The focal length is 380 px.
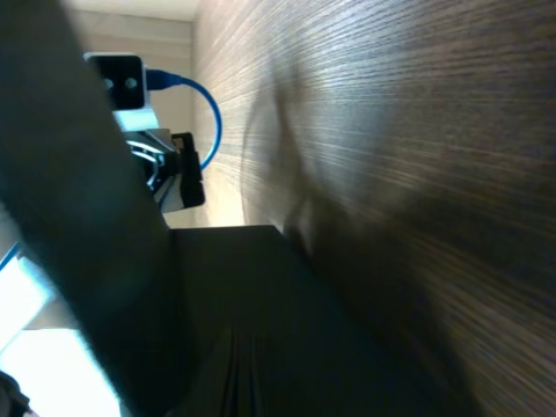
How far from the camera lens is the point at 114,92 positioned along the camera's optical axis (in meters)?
0.276

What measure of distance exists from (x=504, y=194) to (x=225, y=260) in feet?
0.483

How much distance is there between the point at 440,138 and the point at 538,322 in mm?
61

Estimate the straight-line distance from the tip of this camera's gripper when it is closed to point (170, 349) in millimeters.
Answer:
63

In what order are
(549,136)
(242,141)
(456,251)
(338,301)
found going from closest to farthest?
(549,136), (456,251), (338,301), (242,141)

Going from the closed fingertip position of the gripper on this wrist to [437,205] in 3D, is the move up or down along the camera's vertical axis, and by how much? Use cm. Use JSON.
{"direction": "up", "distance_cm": 3.6}

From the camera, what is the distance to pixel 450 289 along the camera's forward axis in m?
0.128

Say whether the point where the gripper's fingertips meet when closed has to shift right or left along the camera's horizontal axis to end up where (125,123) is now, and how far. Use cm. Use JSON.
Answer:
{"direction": "left", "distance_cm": 11.3}

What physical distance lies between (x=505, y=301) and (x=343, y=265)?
0.092 metres

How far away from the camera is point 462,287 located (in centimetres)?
12.3

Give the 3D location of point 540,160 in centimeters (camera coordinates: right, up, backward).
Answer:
(6.5, 1.2, -9.9)

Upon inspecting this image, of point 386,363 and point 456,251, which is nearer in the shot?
point 456,251

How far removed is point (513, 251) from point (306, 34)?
0.178 meters

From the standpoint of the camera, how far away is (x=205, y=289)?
0.186 meters

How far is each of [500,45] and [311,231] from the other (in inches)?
5.70

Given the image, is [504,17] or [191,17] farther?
[191,17]

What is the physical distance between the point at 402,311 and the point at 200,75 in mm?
646

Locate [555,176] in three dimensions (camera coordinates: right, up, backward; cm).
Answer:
(6.6, 0.8, -9.5)

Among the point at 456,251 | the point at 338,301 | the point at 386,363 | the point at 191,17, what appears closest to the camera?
the point at 456,251

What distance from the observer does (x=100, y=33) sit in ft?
2.505

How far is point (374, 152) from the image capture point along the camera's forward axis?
167mm

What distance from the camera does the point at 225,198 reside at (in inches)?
19.33

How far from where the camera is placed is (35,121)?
113mm

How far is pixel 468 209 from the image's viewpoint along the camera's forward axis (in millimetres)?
120

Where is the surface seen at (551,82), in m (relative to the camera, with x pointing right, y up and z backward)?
(0.066, 0.030, -0.096)

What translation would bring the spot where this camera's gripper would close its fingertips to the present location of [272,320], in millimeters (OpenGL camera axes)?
(6, -16, -75)

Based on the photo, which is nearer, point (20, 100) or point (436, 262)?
point (20, 100)
